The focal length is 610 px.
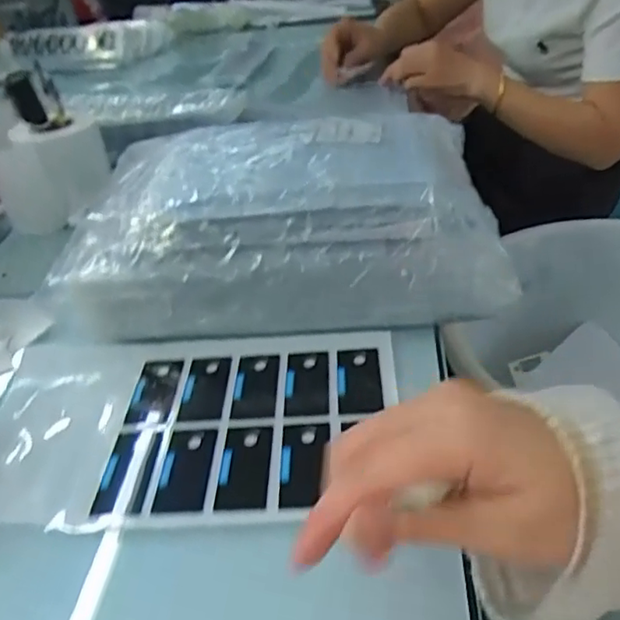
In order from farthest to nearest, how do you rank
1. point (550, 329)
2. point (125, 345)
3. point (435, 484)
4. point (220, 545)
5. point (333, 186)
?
point (550, 329), point (125, 345), point (333, 186), point (220, 545), point (435, 484)

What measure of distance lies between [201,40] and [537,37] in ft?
2.30

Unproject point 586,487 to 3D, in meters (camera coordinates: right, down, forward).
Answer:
(0.094, 0.061, 0.208)

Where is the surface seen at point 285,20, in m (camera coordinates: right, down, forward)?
(-0.055, -0.653, 1.373)

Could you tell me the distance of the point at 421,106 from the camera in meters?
0.89

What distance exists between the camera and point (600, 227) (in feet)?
2.99

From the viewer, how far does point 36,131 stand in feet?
1.86

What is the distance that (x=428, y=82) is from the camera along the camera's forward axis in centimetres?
84.0

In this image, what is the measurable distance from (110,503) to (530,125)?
2.433 feet

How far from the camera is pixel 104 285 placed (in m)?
0.40

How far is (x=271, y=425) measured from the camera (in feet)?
1.17

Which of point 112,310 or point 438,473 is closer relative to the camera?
point 438,473

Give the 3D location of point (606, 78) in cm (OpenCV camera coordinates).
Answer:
(38.8, -30.4, 79.7)

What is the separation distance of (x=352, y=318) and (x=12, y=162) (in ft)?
1.24

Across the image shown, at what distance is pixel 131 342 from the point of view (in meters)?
0.43

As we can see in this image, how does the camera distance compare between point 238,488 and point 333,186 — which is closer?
point 238,488

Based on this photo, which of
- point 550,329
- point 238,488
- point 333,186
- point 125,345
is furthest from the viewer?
point 550,329

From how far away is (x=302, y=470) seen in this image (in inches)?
13.02

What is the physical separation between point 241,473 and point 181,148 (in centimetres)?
26.6

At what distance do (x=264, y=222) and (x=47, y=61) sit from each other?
3.221 ft

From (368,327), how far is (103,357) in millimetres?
186

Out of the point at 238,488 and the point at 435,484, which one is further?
the point at 238,488

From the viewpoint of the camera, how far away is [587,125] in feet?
2.70
